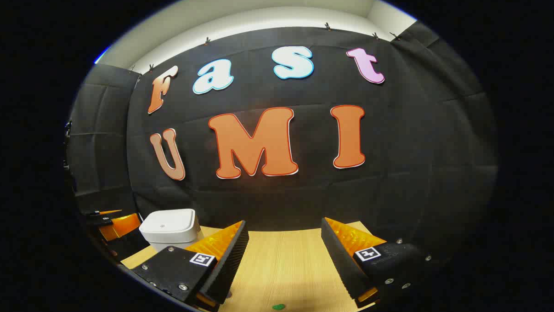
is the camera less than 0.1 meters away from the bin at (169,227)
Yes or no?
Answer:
no
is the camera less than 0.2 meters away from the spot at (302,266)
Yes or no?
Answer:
no
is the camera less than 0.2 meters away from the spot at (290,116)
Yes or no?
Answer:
no
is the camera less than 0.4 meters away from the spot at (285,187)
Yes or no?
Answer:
no
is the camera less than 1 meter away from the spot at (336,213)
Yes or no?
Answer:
yes
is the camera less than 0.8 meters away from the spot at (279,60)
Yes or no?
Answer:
yes
